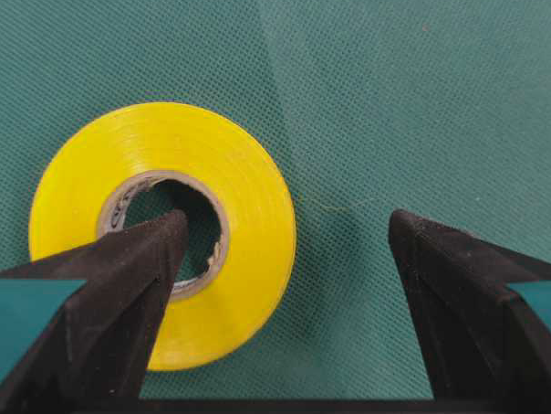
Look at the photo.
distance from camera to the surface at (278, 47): 178 mm
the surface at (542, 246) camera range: 180 mm
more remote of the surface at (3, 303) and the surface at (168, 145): The surface at (168, 145)
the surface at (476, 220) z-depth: 180 mm
